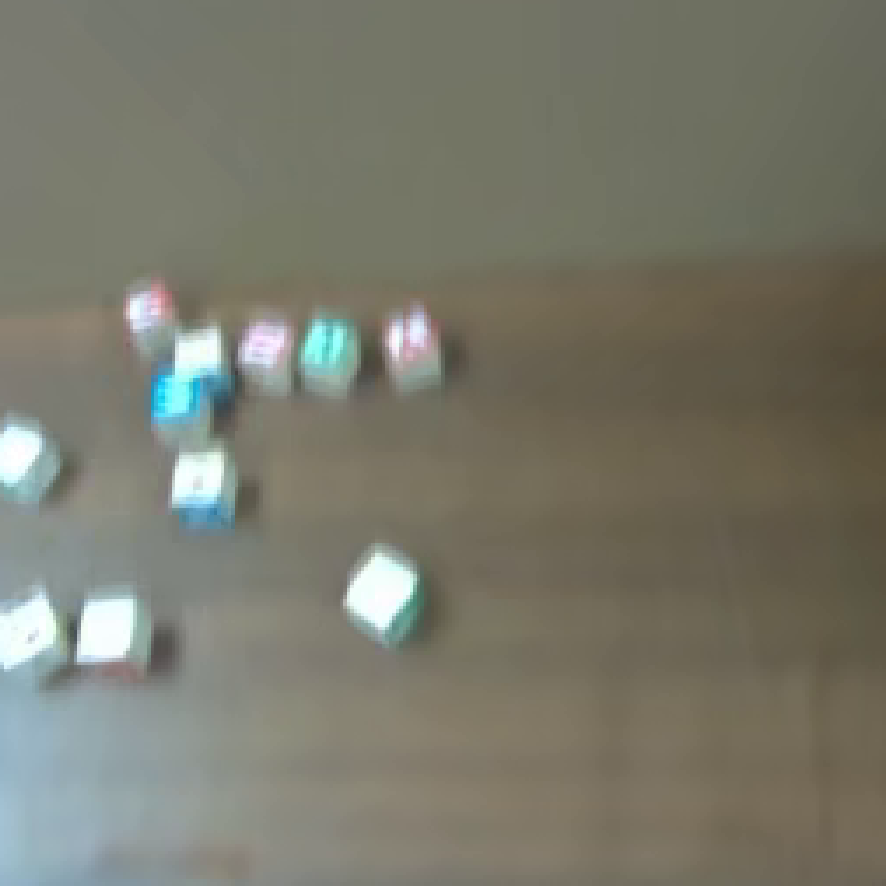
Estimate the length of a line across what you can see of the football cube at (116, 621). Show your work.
Actual size ≈ 4.7 cm
Edge pixels: (109, 675), (121, 588)
Size in pixels = sqrt((121 - 109)^2 + (675 - 588)^2) = 88 px
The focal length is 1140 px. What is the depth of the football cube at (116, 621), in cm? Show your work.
Depth = focal length * actual size / size in pixels = 1140 * 4.7 / 88 = 60.9 cm
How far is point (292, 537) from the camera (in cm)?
68.0
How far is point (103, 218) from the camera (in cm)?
74.6
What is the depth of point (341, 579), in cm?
66.1
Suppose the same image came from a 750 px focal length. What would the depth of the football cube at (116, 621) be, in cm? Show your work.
Depth = focal length * actual size / size in pixels = 750 * 4.7 / 88 = 40.1 cm
